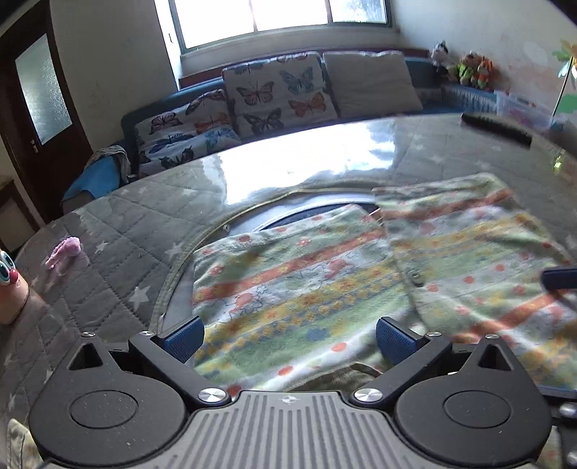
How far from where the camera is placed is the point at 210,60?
1808mm

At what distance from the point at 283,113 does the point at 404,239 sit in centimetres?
149.6

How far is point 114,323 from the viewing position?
196 millimetres

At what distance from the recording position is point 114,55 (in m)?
1.134

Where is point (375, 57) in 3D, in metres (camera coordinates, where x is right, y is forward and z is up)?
(0.560, 1.365, 1.298)

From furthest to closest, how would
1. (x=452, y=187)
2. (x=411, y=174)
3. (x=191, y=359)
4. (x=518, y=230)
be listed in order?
(x=411, y=174)
(x=452, y=187)
(x=518, y=230)
(x=191, y=359)

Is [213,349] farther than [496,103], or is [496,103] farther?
[496,103]

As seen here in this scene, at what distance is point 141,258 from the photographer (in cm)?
25.5

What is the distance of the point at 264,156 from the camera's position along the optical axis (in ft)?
1.268

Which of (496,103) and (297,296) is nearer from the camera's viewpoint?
(297,296)

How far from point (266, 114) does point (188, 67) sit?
114.0cm

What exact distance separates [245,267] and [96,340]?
0.497 feet

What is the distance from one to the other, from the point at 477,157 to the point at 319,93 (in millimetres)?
1418

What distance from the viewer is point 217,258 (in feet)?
0.744

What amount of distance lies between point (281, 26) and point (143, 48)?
1338 mm

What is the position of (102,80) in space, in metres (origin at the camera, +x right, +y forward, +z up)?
(-1.316, 1.216, 1.197)

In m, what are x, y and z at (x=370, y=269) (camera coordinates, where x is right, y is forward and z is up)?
(0.061, 0.200, -0.013)

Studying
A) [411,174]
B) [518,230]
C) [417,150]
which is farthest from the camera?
[417,150]

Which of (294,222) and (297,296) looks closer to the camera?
(297,296)

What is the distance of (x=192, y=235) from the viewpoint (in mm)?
268

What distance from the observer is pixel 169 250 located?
256 millimetres

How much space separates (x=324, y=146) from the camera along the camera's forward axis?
1.249 ft

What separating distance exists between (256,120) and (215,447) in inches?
65.20
